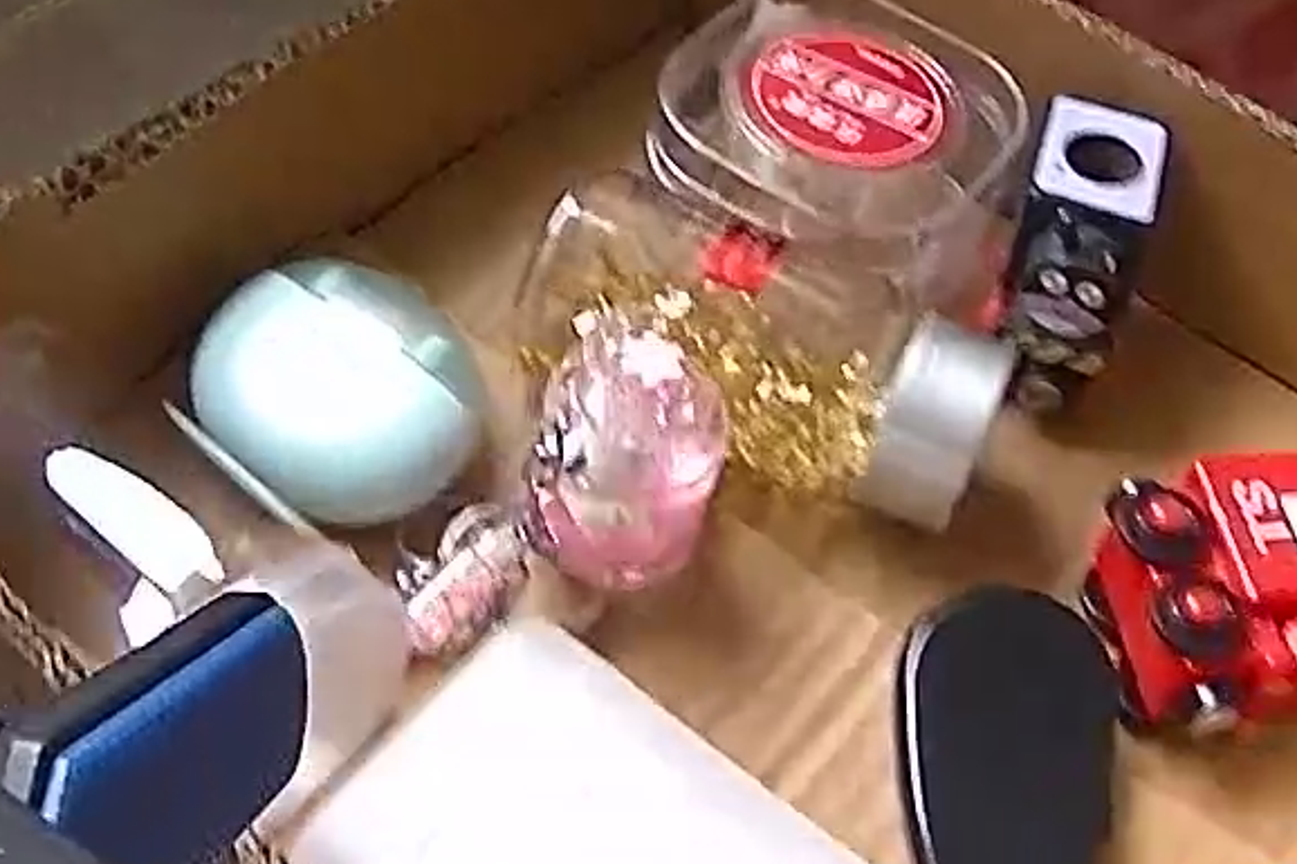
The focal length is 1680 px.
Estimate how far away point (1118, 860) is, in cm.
28.5
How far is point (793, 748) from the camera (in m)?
0.291
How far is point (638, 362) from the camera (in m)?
0.290
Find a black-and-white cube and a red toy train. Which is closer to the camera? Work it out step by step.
Black-and-white cube: pixel (1082, 221), depth ≈ 33.8 cm
Red toy train: pixel (1244, 571), depth ≈ 30.2 cm
Comparison: 30.2 < 33.8
Answer: red toy train
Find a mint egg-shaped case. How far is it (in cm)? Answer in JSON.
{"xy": [330, 387], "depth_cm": 30.0}
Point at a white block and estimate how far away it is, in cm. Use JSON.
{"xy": [615, 847], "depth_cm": 23.4}
